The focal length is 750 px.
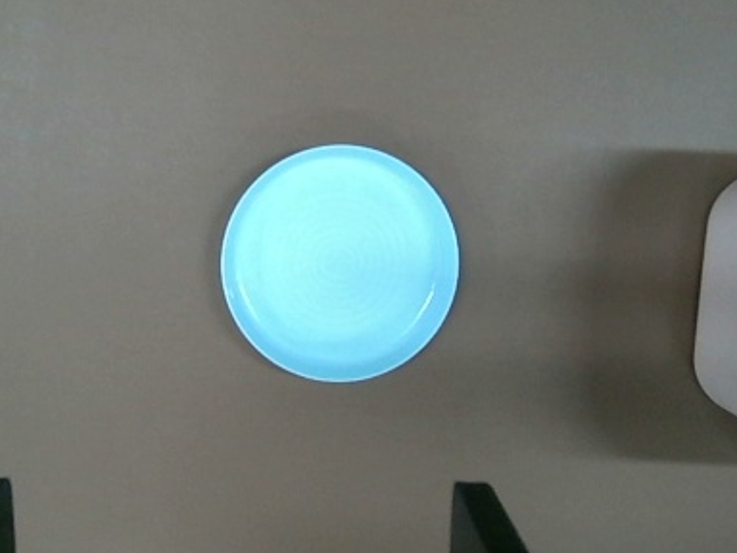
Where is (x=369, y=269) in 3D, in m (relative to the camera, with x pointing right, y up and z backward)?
(-0.001, 0.006, -0.601)

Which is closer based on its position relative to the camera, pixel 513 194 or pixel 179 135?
pixel 179 135

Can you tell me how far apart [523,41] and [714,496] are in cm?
41.5

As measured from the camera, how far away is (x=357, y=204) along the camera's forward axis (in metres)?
0.59

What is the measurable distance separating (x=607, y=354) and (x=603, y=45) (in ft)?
0.83

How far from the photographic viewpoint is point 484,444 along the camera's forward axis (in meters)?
0.64

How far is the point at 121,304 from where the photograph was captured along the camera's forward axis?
57.8cm

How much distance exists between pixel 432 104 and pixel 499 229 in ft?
0.38

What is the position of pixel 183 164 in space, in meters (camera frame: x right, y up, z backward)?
(-0.146, 0.089, -0.573)

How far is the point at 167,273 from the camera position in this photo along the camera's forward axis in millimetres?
581

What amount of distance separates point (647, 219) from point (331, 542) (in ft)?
1.22

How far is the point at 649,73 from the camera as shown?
62.2 cm

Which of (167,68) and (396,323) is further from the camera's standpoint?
(396,323)

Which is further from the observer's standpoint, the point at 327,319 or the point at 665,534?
the point at 665,534

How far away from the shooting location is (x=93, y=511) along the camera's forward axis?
595 mm

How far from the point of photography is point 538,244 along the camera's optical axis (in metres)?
0.62

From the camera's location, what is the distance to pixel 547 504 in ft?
2.14

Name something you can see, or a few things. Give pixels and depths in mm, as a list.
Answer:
- light blue plate [340, 264]: 597 mm
